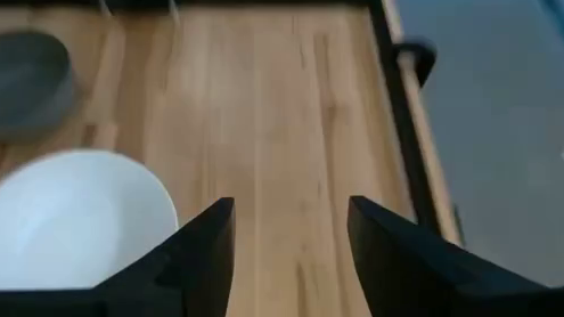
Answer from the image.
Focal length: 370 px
Say whether the point at (557, 98) is located less than 350 centimetres from the camera that shot this.
1: No 2: Yes
2
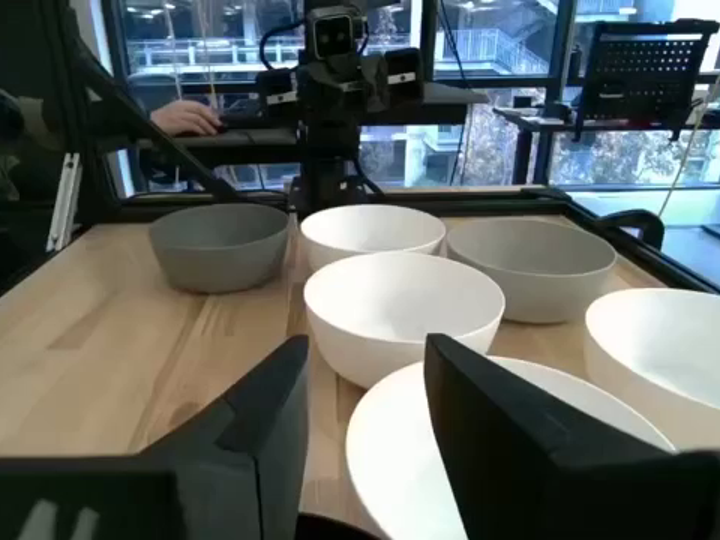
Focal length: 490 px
Say whether the point at (147, 431) is located less than 73 centimetres from the camera that shot this.
1: Yes 2: No
1
